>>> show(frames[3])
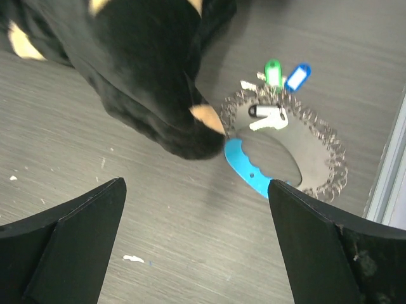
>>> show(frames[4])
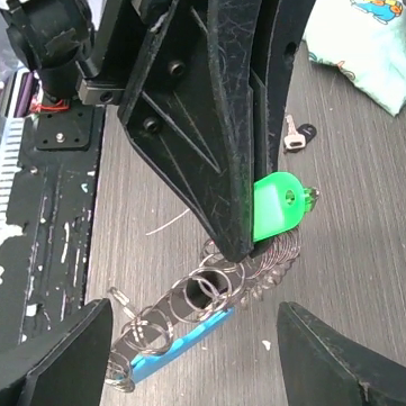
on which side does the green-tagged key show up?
Right
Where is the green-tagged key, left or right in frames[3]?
Right
